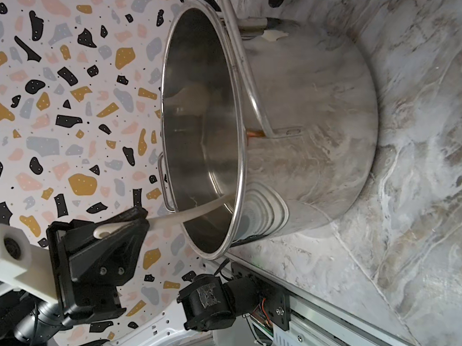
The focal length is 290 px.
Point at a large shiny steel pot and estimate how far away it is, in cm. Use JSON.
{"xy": [298, 111], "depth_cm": 25.9}
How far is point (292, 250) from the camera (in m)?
0.463
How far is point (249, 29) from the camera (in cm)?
25.4
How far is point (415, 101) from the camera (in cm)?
26.8
